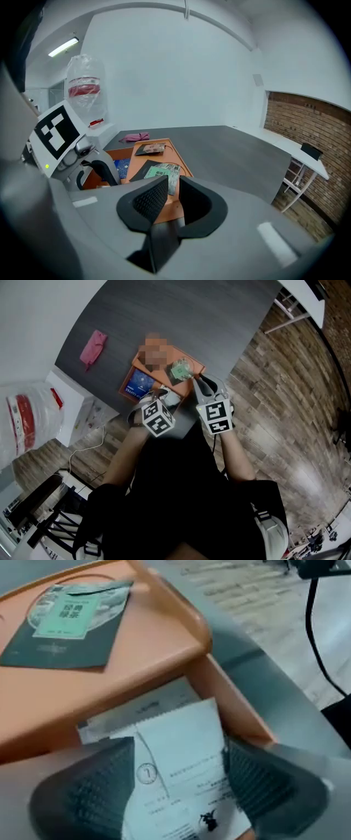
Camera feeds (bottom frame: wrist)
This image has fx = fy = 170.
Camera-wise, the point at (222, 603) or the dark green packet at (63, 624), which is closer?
Closer: the dark green packet at (63, 624)
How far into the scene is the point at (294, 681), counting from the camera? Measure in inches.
The point at (294, 681) sits about 41.3 inches away.
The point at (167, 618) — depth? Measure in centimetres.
Around 10.1 centimetres.
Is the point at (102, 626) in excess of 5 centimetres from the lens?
Yes.
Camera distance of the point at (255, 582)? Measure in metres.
Its depth is about 1.491 metres.
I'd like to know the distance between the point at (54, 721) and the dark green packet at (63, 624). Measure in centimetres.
Roughly 6.0 centimetres.
